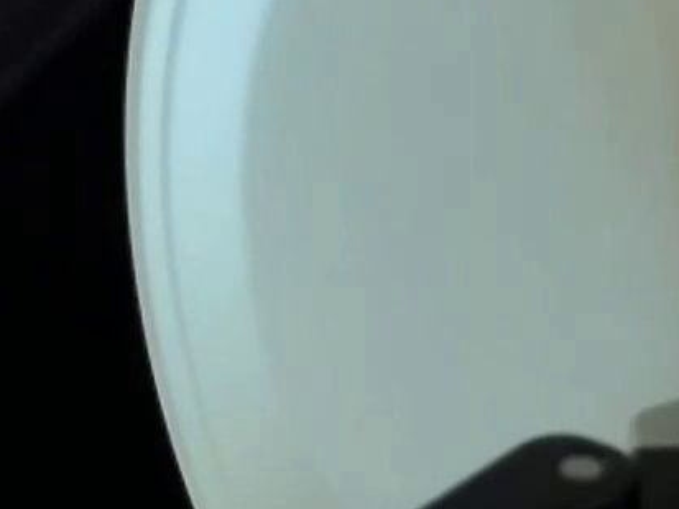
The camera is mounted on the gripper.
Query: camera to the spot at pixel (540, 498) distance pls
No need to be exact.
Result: around 11 centimetres
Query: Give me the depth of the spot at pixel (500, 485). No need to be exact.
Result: around 12 centimetres
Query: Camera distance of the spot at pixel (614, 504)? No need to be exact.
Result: around 11 centimetres
